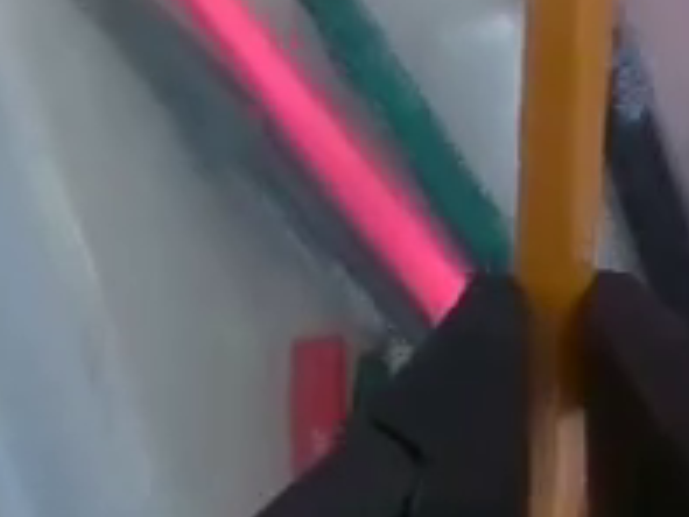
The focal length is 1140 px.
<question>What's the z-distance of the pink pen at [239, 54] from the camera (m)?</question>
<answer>0.170 m</answer>
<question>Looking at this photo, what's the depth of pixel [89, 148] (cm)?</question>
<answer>17.9 cm</answer>
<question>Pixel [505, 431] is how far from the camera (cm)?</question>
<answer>7.5 cm</answer>
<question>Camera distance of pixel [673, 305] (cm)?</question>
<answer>17.2 cm</answer>
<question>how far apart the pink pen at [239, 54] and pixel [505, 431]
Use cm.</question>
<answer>10.7 cm</answer>
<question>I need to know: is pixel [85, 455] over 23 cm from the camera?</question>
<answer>no</answer>
